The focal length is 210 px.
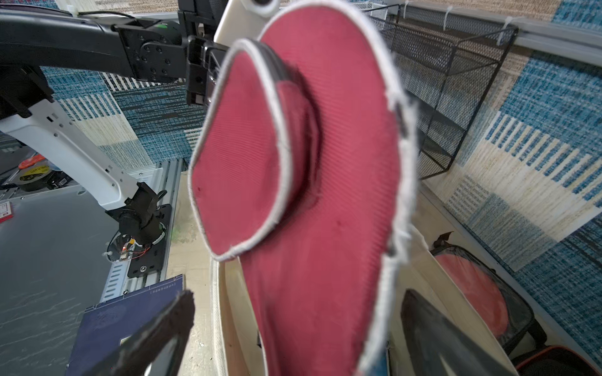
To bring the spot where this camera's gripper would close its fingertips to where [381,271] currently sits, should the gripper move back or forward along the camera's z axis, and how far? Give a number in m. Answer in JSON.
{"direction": "back", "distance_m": 0.030}

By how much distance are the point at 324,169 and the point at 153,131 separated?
0.806 meters

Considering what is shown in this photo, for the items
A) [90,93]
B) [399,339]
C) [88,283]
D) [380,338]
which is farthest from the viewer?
[90,93]

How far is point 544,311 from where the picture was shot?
0.426 m

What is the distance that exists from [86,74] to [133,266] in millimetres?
494

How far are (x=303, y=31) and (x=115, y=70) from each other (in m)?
0.310

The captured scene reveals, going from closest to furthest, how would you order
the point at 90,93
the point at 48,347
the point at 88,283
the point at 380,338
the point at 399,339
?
the point at 380,338
the point at 399,339
the point at 48,347
the point at 88,283
the point at 90,93

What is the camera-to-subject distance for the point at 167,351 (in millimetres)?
78

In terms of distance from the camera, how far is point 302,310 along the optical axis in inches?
3.60

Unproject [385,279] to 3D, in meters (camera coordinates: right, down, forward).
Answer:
(0.027, 0.027, 0.065)

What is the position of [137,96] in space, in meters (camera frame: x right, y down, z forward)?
(-0.476, -0.248, 0.626)

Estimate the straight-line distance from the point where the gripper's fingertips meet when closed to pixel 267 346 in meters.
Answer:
0.035

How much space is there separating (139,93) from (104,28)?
456 millimetres

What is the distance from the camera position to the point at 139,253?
0.515m

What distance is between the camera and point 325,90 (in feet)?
0.261

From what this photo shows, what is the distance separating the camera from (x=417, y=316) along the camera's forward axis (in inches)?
3.23

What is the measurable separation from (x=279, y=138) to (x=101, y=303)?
23.57 inches

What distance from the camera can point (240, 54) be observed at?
97 millimetres

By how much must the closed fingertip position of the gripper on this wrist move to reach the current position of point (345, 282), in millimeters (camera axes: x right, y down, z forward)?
(17, -19, -20)

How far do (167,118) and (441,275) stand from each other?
2.624ft

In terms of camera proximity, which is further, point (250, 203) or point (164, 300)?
point (164, 300)

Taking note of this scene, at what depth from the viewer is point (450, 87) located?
20.18 inches

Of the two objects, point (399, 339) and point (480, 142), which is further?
point (480, 142)

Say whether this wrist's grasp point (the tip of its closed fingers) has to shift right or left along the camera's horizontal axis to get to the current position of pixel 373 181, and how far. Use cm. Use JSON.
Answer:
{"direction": "right", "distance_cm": 2.3}

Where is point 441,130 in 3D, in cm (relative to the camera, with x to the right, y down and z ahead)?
(37.2, -13.4, 54.4)

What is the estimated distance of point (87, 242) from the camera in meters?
0.548

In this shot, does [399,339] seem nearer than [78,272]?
Yes
